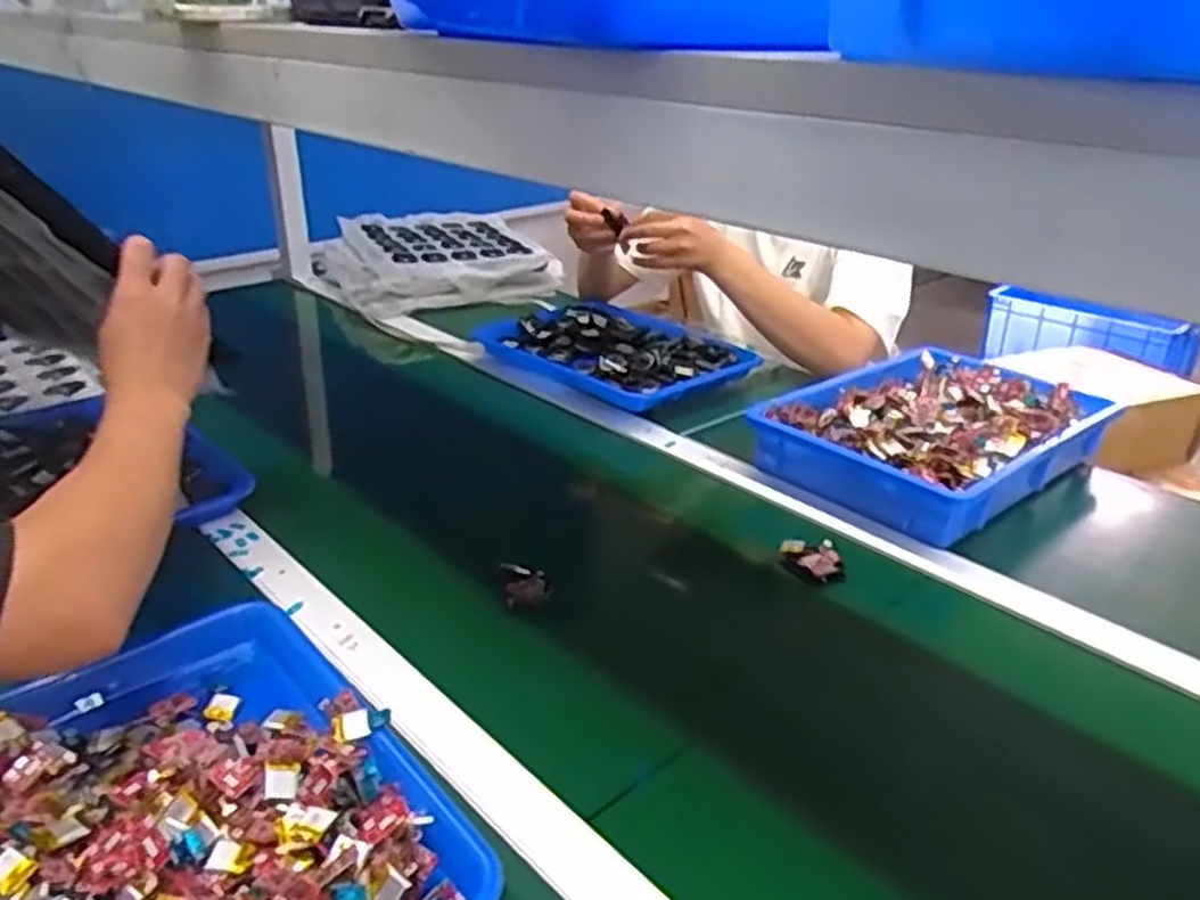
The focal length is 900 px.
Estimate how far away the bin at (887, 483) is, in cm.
92.1
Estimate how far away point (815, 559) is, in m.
0.768
